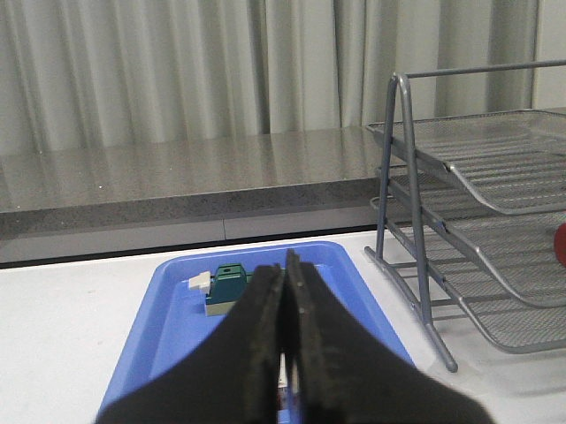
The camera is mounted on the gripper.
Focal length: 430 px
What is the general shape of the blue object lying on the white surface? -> Rectangular
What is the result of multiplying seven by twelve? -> Eighty-four
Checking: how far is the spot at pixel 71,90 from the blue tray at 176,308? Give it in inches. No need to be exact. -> 36 inches
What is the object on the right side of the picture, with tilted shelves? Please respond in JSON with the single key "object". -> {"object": "rack"}
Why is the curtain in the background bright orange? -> It is not orange; it is grey.
